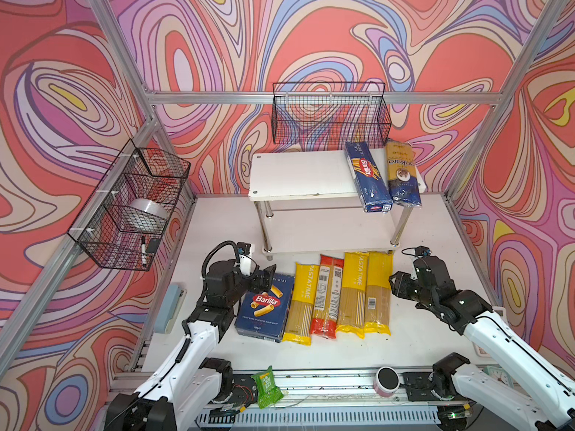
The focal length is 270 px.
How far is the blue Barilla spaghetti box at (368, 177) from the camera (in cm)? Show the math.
Real size ≈ 8.3 cm
Endpoints: (354, 181), (382, 173)
Size in the image = √((382 − 354)² + (181 − 173)²) = 29 px
Depth = focal length × real size / size in the image = 270 × 8.3 / 29 = 77.3 cm
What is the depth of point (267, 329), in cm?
78.9
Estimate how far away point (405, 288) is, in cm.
71.9
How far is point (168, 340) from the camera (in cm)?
83.3
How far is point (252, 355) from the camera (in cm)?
82.9
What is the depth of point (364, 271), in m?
0.973
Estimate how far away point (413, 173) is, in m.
0.788
